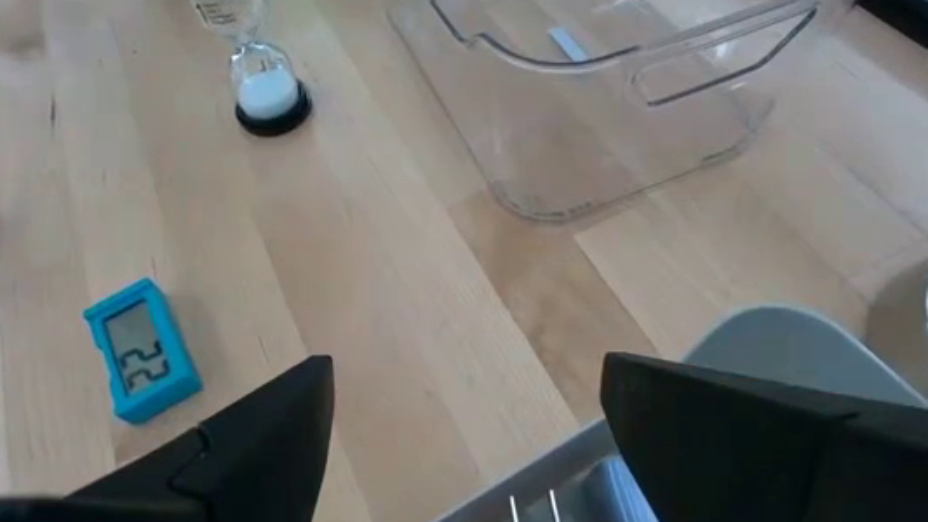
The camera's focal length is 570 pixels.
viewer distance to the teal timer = 10.5 inches
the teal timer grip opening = 1.4 inches
